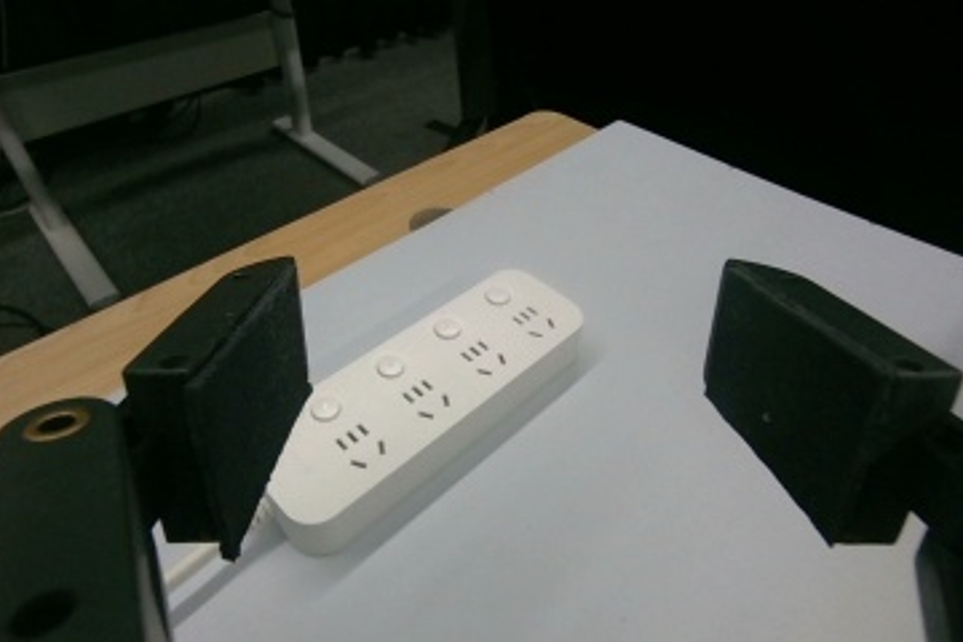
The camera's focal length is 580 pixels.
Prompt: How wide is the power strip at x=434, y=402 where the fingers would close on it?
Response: 7.3 centimeters.

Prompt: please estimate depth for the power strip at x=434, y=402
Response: 30.0 centimeters.

